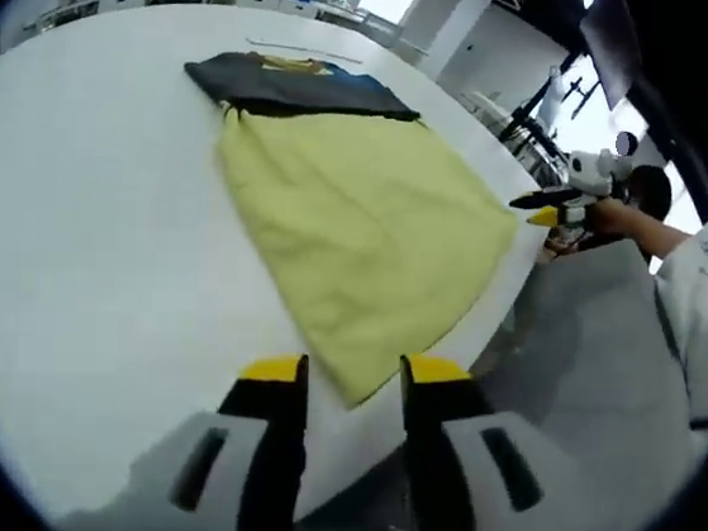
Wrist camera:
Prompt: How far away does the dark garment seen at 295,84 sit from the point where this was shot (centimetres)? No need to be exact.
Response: ~27 cm.

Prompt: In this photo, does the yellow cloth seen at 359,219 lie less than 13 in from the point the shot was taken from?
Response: Yes.

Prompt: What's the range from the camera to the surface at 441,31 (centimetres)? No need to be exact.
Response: ~279 cm.

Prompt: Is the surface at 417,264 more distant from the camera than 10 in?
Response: No.

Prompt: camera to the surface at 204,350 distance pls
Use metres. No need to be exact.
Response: ~0.11 m.

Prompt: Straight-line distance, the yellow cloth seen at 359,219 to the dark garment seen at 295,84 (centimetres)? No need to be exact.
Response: ~22 cm.

